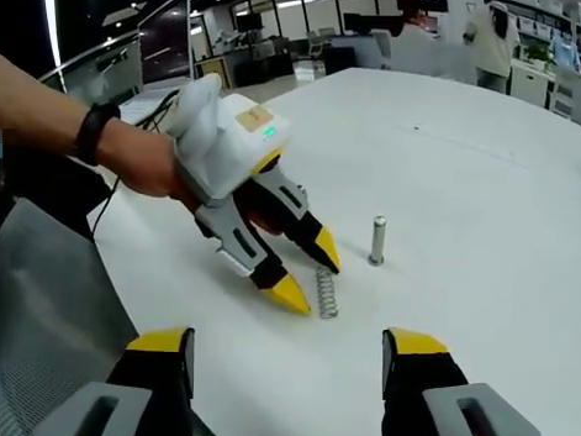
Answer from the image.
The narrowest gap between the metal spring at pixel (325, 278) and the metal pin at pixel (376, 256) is 4 centimetres.
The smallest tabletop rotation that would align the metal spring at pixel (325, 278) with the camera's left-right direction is 89°.
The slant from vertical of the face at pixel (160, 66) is 13°.
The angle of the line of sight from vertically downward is 50°.
